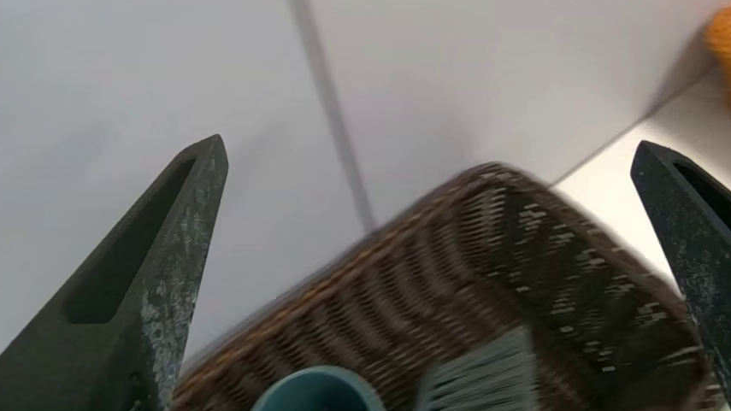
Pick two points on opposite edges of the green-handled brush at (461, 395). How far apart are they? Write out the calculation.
Physical size ~ 6.8 cm
Edges: (417, 396), (535, 395)
Size in pixels = sqrt((535 - 417)**2 + (396 - 395)**2) = 118 px
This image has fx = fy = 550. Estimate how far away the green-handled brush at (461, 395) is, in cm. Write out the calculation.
Distance = focal length * physical size / size in pixels = 550 * 6.8 / 118 = 31.7 cm
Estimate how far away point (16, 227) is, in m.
0.209
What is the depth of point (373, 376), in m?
0.395
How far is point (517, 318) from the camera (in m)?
0.406
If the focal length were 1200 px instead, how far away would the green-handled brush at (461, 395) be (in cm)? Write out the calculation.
Distance = focal length * physical size / size in pixels = 1200 * 6.8 / 118 = 69.2 cm
